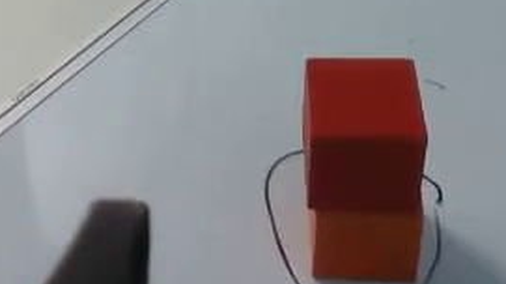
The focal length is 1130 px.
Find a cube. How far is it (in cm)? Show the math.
Location: (365, 114)
Edges: (365, 58), (365, 212)
Size in the image = 212 - 58 = 154 px
Real size ≈ 6.9 cm
Depth = focal length * real size / size in the image = 1130 * 6.9 / 154 = 50.6 cm
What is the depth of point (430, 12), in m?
0.71
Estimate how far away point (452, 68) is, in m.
0.67
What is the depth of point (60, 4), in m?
0.74
